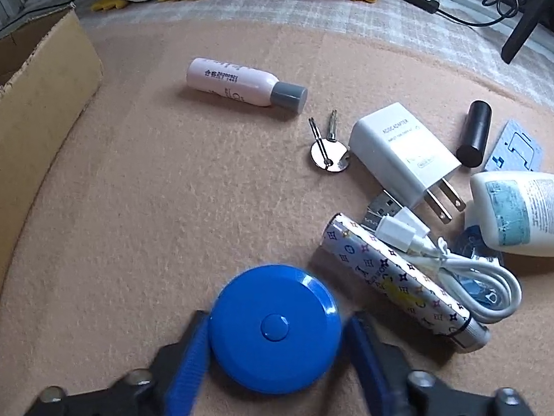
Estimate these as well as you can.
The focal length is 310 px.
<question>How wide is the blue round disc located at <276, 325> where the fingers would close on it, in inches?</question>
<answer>2 inches</answer>
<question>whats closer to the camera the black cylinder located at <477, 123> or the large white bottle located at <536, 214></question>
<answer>the large white bottle</answer>
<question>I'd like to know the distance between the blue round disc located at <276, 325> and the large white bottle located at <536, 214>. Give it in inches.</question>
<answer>5 inches</answer>
